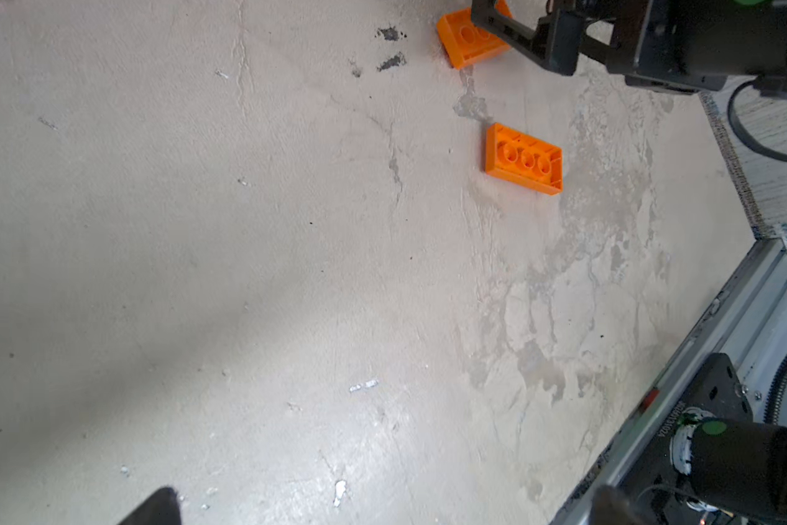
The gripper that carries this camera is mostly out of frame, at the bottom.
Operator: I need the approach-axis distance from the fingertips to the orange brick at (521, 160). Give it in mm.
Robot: 226
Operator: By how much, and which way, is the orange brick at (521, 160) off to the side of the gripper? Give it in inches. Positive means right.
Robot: +3.9
